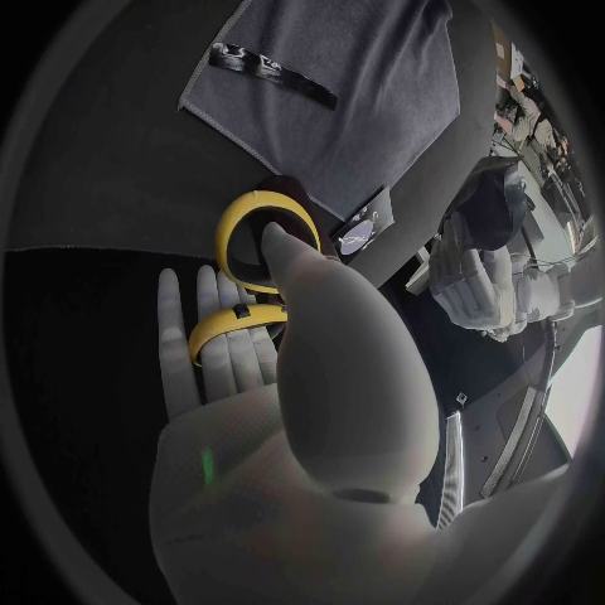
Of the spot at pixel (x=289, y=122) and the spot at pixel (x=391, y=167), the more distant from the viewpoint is the spot at pixel (x=391, y=167).
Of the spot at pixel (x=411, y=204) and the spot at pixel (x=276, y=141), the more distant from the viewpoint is the spot at pixel (x=411, y=204).
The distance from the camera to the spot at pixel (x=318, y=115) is 0.140 m.
